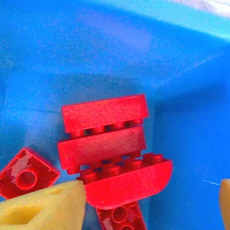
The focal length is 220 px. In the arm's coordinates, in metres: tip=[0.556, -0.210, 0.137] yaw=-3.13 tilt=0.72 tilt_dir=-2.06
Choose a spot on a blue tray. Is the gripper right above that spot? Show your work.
Blue tray: pixel (191, 58)
Going straight down, the gripper lands at: (119, 177)
Gap right in the picture ≈ 0.038 m
Gap up in the picture ≈ 0.075 m
Picture right, in the arm's axes = (cos(yaw), sin(yaw)) = (cos(-3.13), sin(-3.13)) = (-1.000, -0.012)
Picture up, in the arm's axes = (-sin(yaw), cos(yaw)) = (0.012, -1.000)
Move = gap right · picture right + gap up · picture up = 0.038 · (-1.000, -0.012) + 0.075 · (0.012, -1.000) = (-0.037, -0.075) m
New position = tip + move = (0.556, -0.210) + (-0.037, -0.075) = (0.519, -0.285) m
Length of the move = √((-0.037)² + (-0.075)²) = 0.084 m
Lined up (within 0.02 m)? 0.084 ≥ 0.02, so no
